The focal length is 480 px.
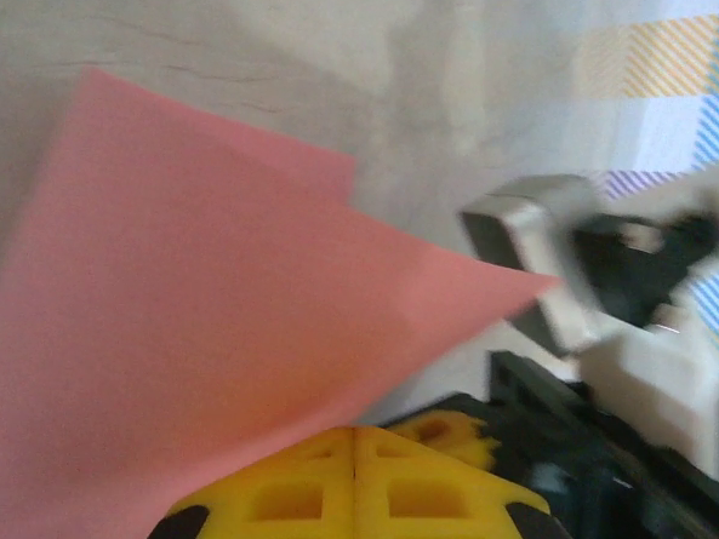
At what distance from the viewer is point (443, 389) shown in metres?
0.22

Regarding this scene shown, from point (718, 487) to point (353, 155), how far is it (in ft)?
0.40

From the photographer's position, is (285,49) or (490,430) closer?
(285,49)

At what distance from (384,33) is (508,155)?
5.06 inches

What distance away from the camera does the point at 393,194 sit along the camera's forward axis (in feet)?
0.51

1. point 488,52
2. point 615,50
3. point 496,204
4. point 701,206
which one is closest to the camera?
point 701,206

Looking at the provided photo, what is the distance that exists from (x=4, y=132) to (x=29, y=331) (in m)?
0.03

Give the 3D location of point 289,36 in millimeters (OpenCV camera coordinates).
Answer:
(-16, -53, 108)

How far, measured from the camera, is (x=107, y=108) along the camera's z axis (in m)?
0.08

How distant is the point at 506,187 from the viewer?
0.462 feet

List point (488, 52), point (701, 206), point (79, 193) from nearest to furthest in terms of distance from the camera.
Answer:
point (79, 193) → point (701, 206) → point (488, 52)

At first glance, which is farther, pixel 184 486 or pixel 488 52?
pixel 488 52

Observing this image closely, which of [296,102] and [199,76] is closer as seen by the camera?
[199,76]

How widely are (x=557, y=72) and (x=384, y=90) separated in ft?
0.67

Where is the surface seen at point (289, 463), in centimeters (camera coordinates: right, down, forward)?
(-1.1, 3.0, 7.4)

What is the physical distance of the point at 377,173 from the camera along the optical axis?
147mm

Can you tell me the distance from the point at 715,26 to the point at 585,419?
608 mm

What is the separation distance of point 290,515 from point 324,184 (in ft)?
0.27

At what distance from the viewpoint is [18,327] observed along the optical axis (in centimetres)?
7.8

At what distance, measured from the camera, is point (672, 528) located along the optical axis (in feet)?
0.33

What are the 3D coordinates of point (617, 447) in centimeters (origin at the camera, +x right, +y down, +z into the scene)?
(6.9, 4.8, 12.7)

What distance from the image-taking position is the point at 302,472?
0.07 meters

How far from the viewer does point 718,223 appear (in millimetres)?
96
